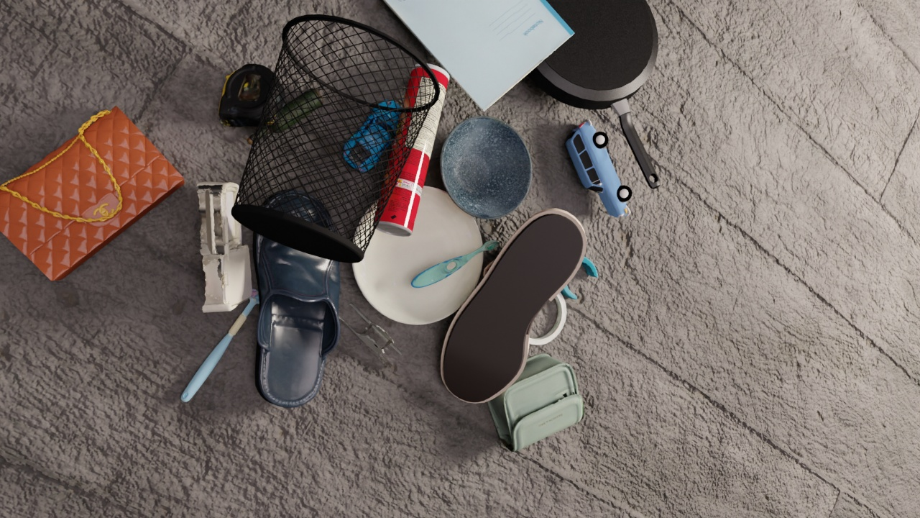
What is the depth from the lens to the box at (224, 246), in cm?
70.8
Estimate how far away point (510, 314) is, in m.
0.847
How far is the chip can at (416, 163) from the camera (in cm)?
83.1
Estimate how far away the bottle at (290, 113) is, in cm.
80.8
